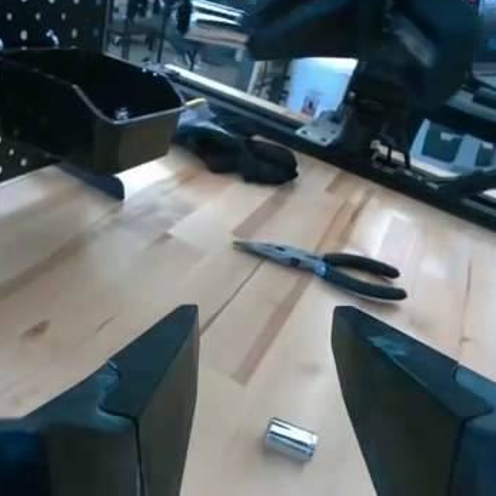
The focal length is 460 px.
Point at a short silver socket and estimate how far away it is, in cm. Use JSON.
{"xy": [292, 439], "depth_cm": 25.7}
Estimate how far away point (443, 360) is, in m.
0.076
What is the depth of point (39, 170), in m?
0.445
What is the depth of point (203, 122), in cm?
57.6
